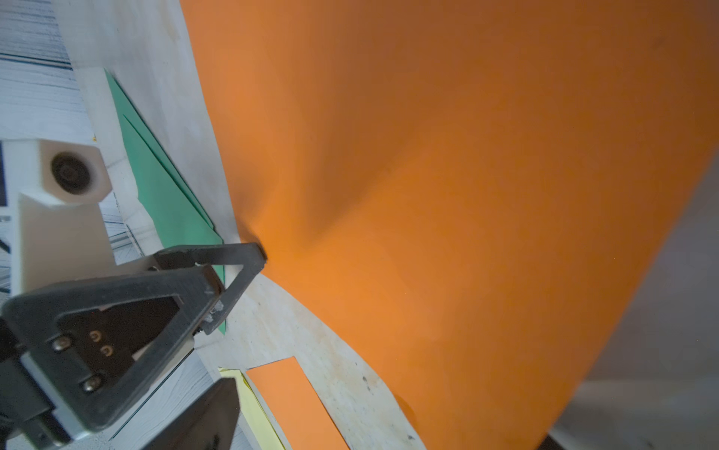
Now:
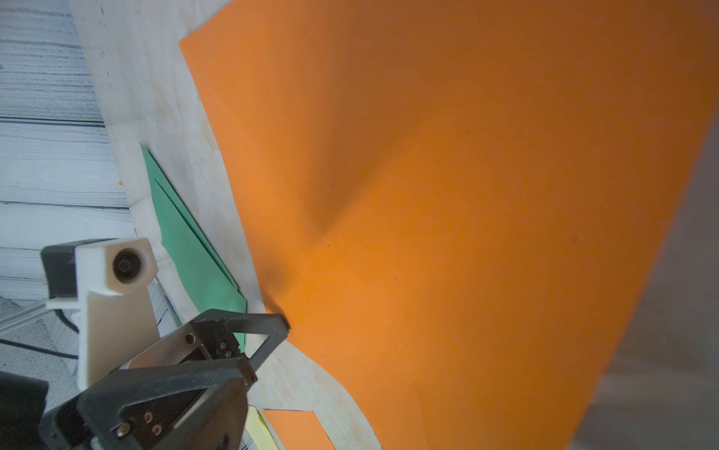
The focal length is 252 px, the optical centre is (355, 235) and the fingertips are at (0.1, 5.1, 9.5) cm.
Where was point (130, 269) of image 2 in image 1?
[76, 180]
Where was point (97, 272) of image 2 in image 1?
[30, 170]
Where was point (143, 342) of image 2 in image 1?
[94, 267]
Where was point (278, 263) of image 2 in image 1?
[255, 182]
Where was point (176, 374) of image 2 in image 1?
[127, 280]
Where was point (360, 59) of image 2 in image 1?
out of view
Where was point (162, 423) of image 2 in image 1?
[113, 345]
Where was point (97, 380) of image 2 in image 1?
[32, 289]
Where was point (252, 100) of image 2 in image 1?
out of view
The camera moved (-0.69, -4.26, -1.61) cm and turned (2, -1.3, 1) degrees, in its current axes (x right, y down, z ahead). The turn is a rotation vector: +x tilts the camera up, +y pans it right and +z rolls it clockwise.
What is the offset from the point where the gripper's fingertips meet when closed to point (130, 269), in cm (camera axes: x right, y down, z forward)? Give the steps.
Same point in image 1: (76, 180)
Lens distortion: small
With the camera's turn undone = (76, 180) rotated by (-2, 1.3, -1) degrees = (89, 195)
Disparity in y = 195 - 269 = -74 px
Pixels from centre = 195 - 235 = -40 px
Depth = (focal length × move down - pixels from centre × move ahead) / disparity = (252 × (-4.26) - (-40) × (-1.61)) / (-74) = (-1073.52 - 64.4) / (-74) = -1137.92 / (-74) = 15.4 cm
Right of the camera ≈ -13.8 cm
Down from the camera ≈ 1.9 cm
From the fingertips = (right, down, depth) - fingertips = (-13.8, 1.9, 15.4) - (0.1, 5.1, 9.5) = (-13.9, -3.2, 5.9) cm
Between the fingers? no
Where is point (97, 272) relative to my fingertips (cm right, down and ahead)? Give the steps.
Same point in image 1: (30, 170)
Lens distortion: small
With the camera's turn undone = (30, 170) rotated by (-2, 1.3, -1) degrees = (46, 186)
Disparity in y = 186 - 272 = -86 px
Pixels from centre = 186 - 235 = -49 px
Depth = (focal length × move down - pixels from centre × move ahead) / disparity = (252 × (-4.26) - (-49) × (-1.61)) / (-86) = (-1073.52 - 78.89) / (-86) = -1152.41 / (-86) = 13.4 cm
Right of the camera ≈ -13.8 cm
Down from the camera ≈ 1.8 cm
From the fingertips = (right, down, depth) - fingertips = (-13.8, 1.8, 13.4) - (0.1, 5.1, 9.5) = (-13.9, -3.3, 3.9) cm
Between the fingers? no
